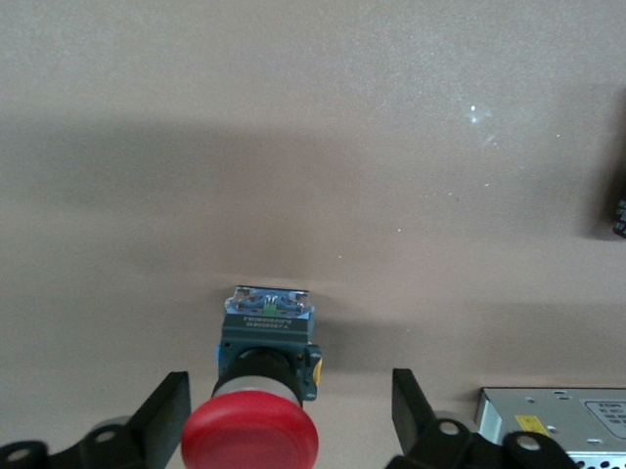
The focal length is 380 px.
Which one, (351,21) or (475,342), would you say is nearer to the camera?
(351,21)

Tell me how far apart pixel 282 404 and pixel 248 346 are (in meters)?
0.04

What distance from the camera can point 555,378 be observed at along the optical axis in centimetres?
19.2

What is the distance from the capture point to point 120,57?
0.451 feet

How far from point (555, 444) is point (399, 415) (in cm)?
5.2

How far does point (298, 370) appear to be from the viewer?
13.9 cm

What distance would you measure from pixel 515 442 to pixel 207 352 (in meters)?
0.13

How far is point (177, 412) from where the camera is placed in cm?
14.0

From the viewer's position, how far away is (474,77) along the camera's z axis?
144 mm

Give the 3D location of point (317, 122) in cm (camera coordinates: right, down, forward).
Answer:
(0.1, -4.5, 14.7)

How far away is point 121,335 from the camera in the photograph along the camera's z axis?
0.577ft

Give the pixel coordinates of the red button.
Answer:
[249,435]

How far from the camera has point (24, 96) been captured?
141 mm

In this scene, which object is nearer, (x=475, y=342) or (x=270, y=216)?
(x=270, y=216)

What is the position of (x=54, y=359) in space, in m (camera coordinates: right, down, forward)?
(-0.125, 0.057, 0.179)

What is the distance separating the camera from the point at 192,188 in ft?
0.51

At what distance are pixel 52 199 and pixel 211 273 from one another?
0.232 feet
